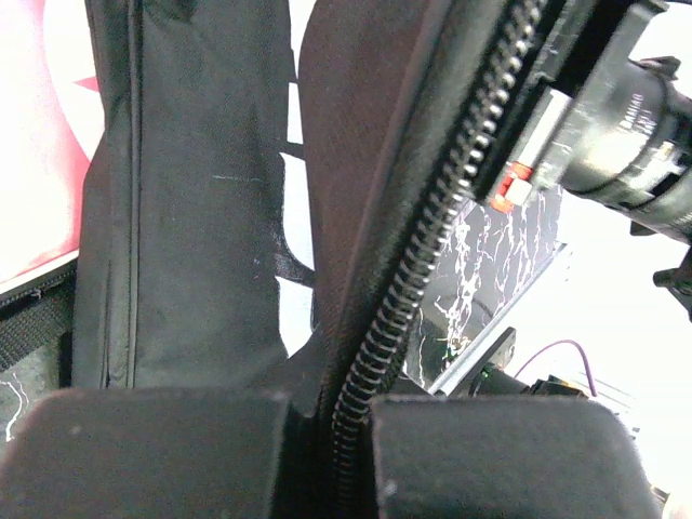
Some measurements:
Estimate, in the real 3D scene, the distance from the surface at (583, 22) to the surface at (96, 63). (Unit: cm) 18.3 centimeters or so.
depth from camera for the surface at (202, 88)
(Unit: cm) It's 20.3 centimeters away.
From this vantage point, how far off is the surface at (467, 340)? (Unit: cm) That's 53.9 centimeters.
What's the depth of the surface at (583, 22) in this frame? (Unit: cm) About 15.2 centimeters from the camera.
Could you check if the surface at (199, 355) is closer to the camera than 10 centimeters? No.
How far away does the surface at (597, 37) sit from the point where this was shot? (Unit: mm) Estimated at 149 millimeters.
